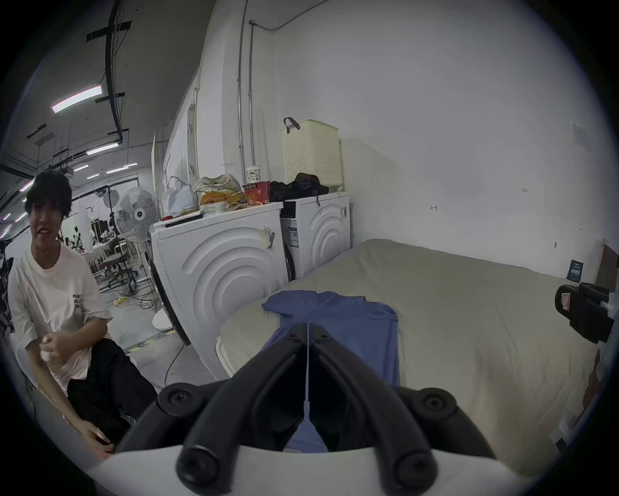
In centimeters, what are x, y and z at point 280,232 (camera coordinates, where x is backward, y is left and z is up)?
(-83.2, 13.8, 7.3)

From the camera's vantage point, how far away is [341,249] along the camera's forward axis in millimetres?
1279

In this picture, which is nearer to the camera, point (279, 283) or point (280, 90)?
point (279, 283)

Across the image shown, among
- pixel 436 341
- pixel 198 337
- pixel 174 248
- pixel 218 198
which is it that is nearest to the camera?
pixel 436 341

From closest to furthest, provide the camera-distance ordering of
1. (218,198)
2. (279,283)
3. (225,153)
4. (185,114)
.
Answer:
(218,198) → (279,283) → (225,153) → (185,114)

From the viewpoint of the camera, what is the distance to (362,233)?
1.43 meters

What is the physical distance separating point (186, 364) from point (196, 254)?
1.24 m

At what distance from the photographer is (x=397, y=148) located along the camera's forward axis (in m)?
1.03

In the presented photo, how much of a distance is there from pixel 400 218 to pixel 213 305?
1.23 metres

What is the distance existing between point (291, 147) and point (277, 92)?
114.9 centimetres

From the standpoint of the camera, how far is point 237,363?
16.99 inches

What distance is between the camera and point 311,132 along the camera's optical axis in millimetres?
982

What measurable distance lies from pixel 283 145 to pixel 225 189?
544 mm

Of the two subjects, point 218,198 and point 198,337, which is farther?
point 218,198

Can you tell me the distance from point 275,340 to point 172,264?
413 mm

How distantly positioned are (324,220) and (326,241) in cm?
13.6

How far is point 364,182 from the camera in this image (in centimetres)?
128.7

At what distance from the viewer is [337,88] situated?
1.12 m

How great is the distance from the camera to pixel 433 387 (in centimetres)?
26.5

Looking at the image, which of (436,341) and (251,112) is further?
(251,112)

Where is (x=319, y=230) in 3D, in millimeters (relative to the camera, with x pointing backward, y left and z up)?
(-1050, -54, 107)

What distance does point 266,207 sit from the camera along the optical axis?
75.1cm

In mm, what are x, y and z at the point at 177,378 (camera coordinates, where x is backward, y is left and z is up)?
(-943, 1040, -1015)
